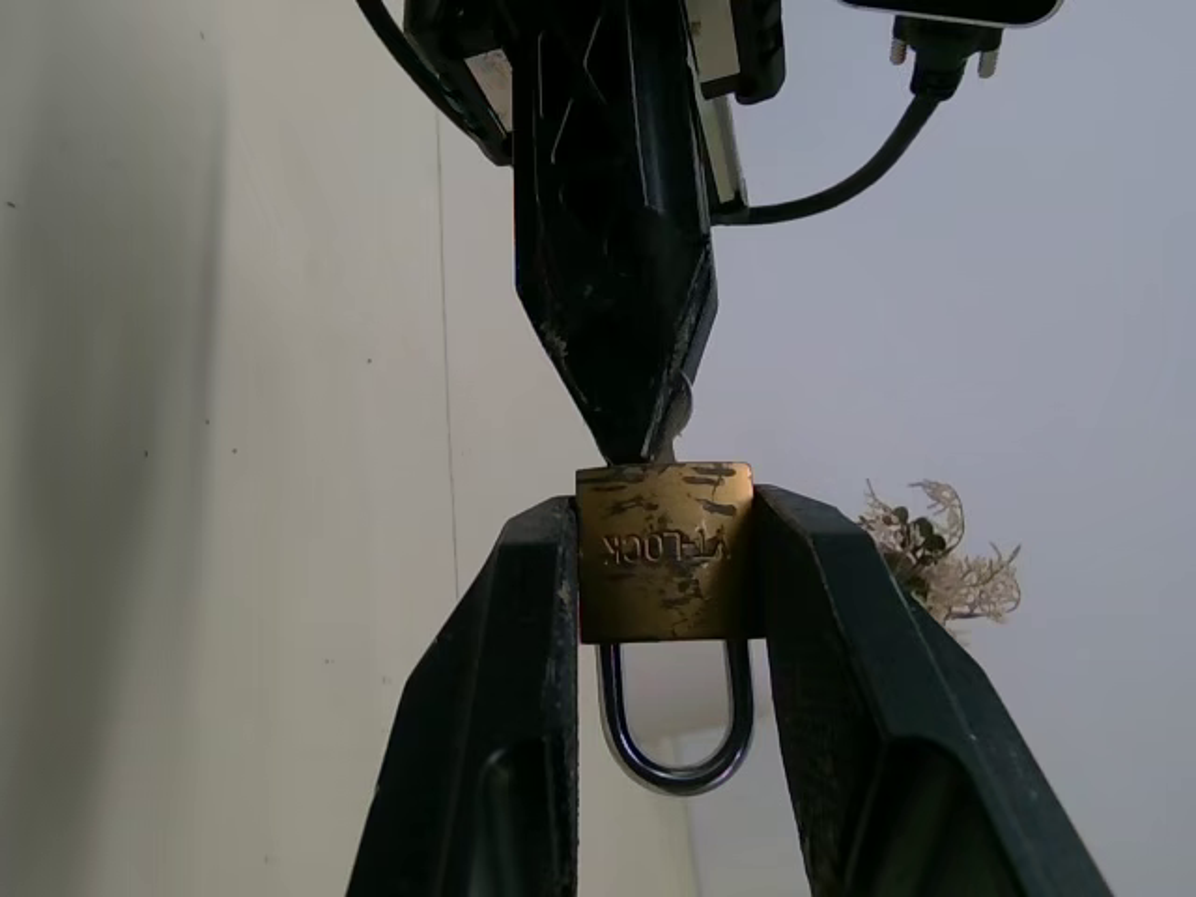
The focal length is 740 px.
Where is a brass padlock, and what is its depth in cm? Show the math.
Pixel: (662, 552)
Opposite edges: (664, 464), (669, 640)
Span in the image = √((669 − 664)² + (640 − 464)²) = 176 px
Physical span ≈ 2.2 cm
Depth = focal length × physical span / span in the image = 740 × 2.2 / 176 = 9.3 cm
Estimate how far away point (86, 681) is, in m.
0.17
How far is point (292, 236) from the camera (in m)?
0.29
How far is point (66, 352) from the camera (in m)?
0.19
